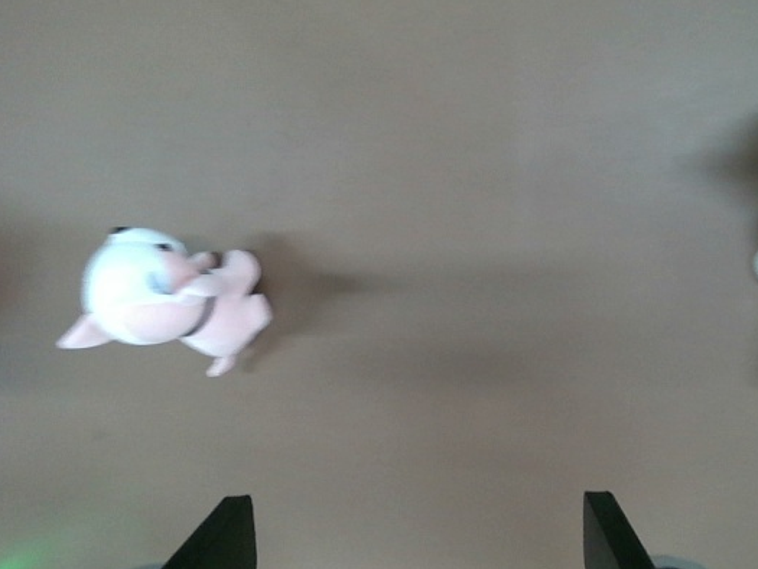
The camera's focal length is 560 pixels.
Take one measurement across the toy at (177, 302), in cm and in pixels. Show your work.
True span ≈ 18.9 cm
Edge pixels: (82, 284), (269, 320)
Apparent span = √((269 − 82)² + (320 − 284)²) = 190 px
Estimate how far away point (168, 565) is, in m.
0.12
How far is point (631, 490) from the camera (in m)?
0.59
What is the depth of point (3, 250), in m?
0.75
